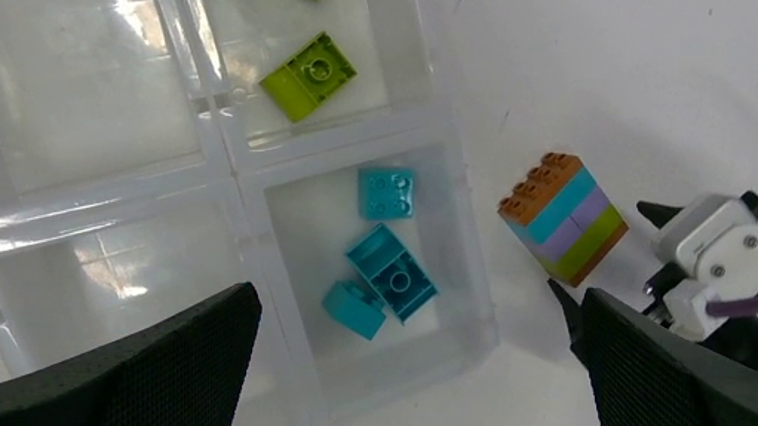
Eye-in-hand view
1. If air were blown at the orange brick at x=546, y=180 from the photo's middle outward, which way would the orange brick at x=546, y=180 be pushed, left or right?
right
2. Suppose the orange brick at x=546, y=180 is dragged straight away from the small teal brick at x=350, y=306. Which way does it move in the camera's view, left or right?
right
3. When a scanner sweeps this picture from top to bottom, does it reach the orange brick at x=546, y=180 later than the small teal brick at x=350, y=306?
no
